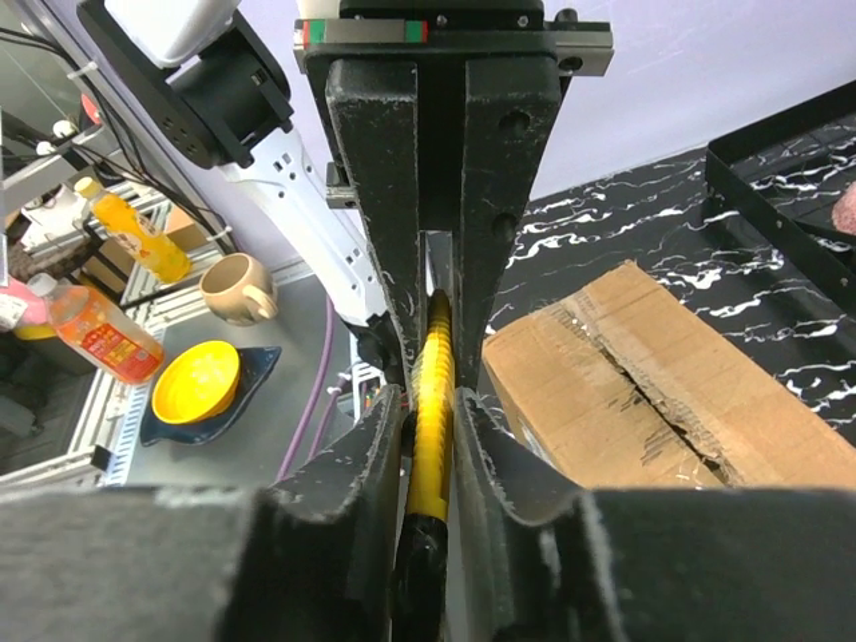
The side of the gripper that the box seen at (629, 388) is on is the right.
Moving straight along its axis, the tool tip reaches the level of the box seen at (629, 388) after 12.0 cm.
